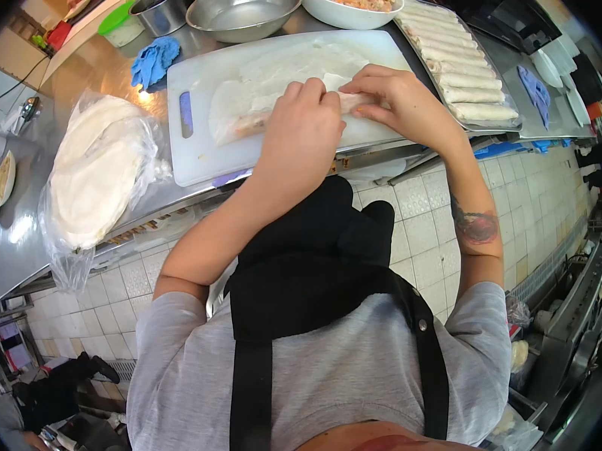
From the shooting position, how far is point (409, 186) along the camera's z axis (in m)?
1.160

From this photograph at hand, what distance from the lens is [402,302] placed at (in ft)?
0.741

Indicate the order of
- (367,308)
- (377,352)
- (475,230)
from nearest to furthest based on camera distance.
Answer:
(377,352), (367,308), (475,230)

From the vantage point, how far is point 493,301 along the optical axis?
198mm

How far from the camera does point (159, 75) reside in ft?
0.827

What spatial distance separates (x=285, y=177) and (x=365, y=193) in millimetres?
1000

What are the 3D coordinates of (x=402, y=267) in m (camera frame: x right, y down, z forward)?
(0.564, 0.228, 1.179)

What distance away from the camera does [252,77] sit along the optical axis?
0.849 ft

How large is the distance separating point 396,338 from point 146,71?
1.577 ft

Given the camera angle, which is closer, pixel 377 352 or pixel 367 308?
pixel 377 352

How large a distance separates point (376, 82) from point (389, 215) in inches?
21.63

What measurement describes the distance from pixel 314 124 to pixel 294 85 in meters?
0.059

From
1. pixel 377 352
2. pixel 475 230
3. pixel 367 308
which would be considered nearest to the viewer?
pixel 377 352

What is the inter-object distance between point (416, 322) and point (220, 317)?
0.663ft

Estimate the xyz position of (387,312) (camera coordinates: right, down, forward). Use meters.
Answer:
(0.091, 0.090, 0.218)

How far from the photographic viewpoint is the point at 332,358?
0.558ft

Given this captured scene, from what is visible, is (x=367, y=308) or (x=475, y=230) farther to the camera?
(x=475, y=230)

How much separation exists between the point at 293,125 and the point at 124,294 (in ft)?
4.780

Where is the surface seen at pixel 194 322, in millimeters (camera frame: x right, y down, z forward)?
(-113, 103, 212)

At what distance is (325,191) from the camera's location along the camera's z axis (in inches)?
24.31

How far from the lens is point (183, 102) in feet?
0.866

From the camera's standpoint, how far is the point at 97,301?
113.4 cm
